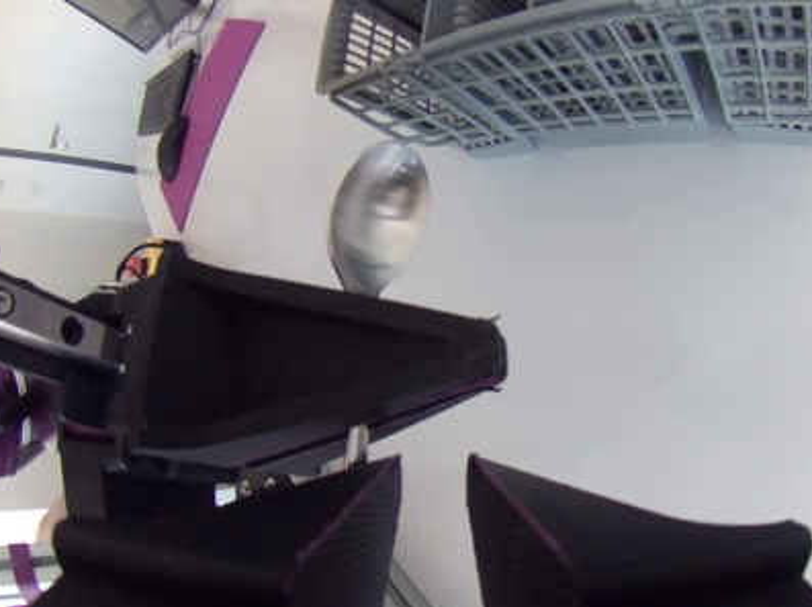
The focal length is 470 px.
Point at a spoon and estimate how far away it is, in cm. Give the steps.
Position in the image: (383, 197)
Opposite edges: (333, 204), (420, 233)
Apparent span = √((420 − 333)² + (233 − 204)²) = 92 px
Physical span ≈ 2.2 cm
Distance = focal length × physical span ÷ apparent span = 470 × 2.2 ÷ 92 = 11.2 cm
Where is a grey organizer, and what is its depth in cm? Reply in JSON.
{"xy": [495, 78], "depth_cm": 15.8}
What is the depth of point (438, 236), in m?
0.29
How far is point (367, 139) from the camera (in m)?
0.34
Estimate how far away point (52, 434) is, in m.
0.14
